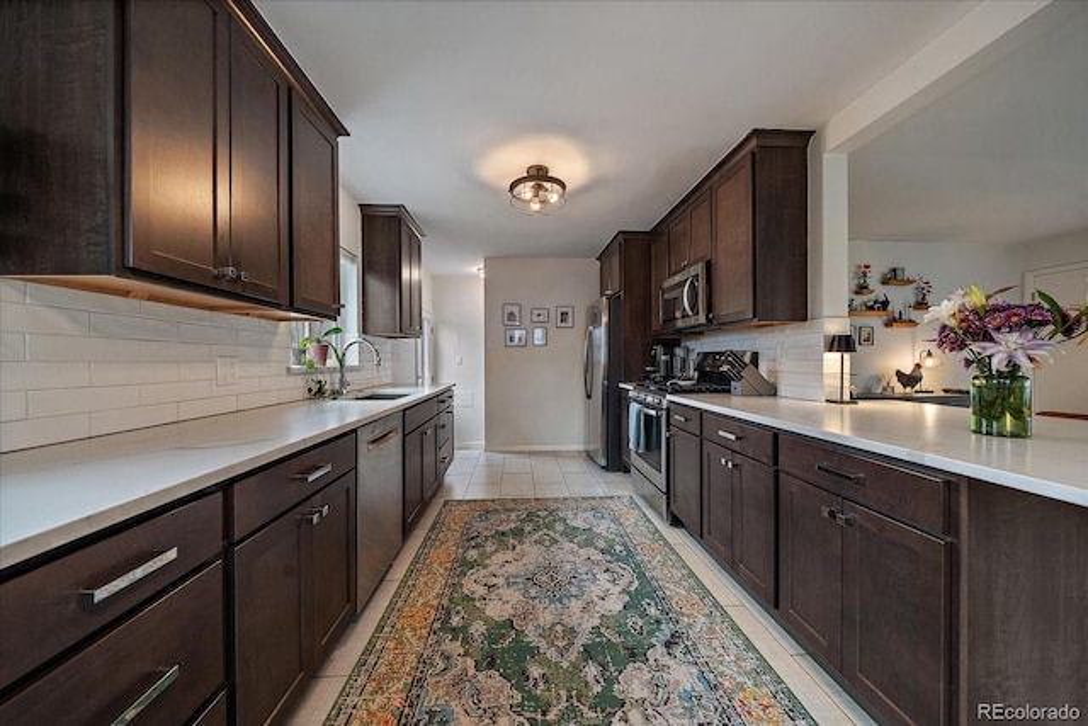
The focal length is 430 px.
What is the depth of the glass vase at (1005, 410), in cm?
133.1
